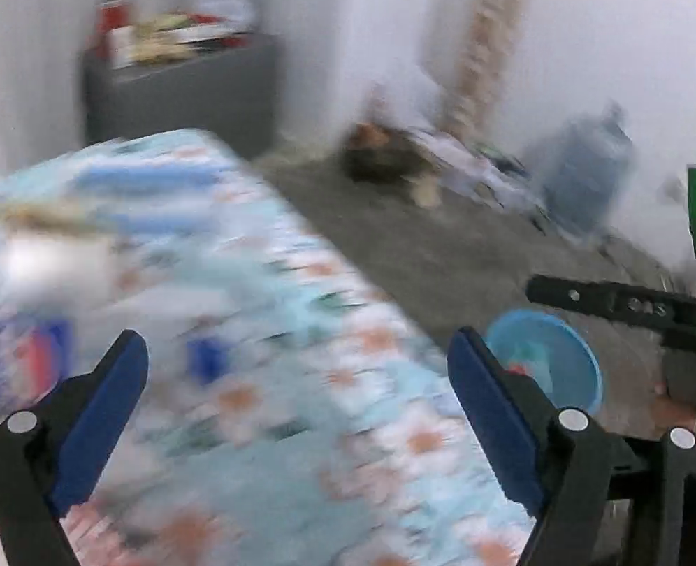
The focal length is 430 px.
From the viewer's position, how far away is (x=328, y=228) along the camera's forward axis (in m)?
1.20

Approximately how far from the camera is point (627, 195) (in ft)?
4.39

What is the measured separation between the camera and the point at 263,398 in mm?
288

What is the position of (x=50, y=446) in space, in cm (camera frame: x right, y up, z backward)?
(-5.4, -3.3, -6.3)

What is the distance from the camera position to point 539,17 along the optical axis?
119.6 cm

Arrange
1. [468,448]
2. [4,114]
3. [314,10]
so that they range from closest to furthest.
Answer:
[468,448], [4,114], [314,10]

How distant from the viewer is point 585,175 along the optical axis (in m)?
1.24

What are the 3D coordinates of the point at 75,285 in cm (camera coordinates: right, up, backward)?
(-20.0, -0.7, -27.4)

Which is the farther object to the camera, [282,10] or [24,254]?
[282,10]

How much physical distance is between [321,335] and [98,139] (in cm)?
103.8

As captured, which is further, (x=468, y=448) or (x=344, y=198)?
(x=344, y=198)

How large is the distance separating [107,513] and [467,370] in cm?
23.2

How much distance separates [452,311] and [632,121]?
96.7 centimetres

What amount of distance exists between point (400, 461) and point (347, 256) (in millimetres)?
871

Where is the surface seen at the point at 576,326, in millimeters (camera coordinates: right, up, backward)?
(640, -139, -1086)

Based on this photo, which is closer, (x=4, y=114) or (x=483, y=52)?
(x=4, y=114)

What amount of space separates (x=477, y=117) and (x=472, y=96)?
8.2 cm

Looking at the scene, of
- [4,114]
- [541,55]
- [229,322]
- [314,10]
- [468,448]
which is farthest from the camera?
[541,55]

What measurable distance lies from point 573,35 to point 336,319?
1.42 m

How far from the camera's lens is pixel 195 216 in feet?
1.23

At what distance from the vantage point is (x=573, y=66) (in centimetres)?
122.3

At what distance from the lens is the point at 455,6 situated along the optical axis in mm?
1369

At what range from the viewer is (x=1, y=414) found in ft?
0.66
